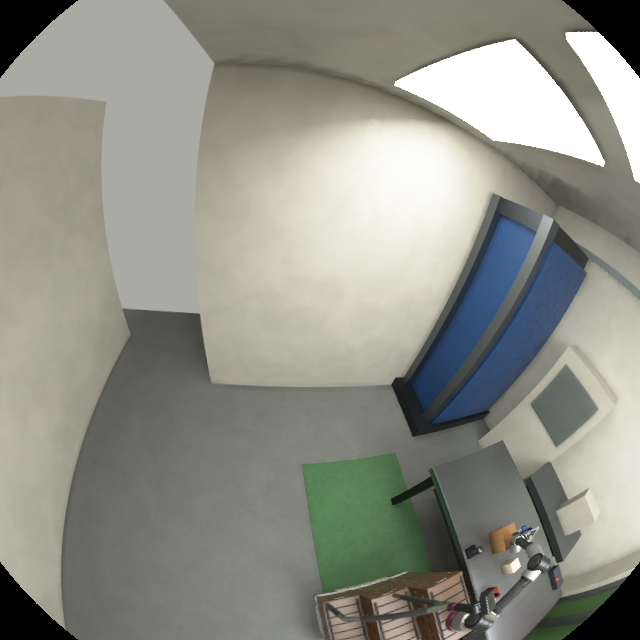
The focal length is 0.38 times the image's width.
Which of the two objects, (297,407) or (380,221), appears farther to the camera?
(297,407)

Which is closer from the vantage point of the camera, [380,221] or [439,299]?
[380,221]

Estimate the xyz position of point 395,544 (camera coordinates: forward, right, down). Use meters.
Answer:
(1.404, 0.667, 1.983)

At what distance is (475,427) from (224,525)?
317.1 centimetres

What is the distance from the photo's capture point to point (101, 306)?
1.959 m

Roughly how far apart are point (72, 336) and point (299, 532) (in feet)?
8.962

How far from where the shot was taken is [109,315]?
84.36 inches

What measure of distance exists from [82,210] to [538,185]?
4592 mm

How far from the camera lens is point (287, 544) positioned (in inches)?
52.91

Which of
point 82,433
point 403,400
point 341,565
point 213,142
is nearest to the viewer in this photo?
point 213,142

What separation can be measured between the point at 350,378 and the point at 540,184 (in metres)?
3.108

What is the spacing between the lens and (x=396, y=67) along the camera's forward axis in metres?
0.699

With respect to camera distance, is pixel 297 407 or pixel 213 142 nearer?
pixel 213 142

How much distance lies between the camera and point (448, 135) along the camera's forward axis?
1.274 metres

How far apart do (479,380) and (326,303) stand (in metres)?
1.718

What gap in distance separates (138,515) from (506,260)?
3.830 m

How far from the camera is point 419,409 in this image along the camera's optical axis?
2.583 metres

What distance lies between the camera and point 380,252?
1.851 meters

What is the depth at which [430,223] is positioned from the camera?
1.738 meters

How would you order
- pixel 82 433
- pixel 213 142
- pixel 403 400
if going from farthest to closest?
pixel 403 400
pixel 82 433
pixel 213 142

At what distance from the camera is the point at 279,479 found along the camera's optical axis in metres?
1.826

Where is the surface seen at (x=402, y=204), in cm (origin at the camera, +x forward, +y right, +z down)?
(161.7, 62.5, -87.5)

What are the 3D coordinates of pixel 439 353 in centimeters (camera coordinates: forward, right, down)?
(244.7, 132.8, 37.2)
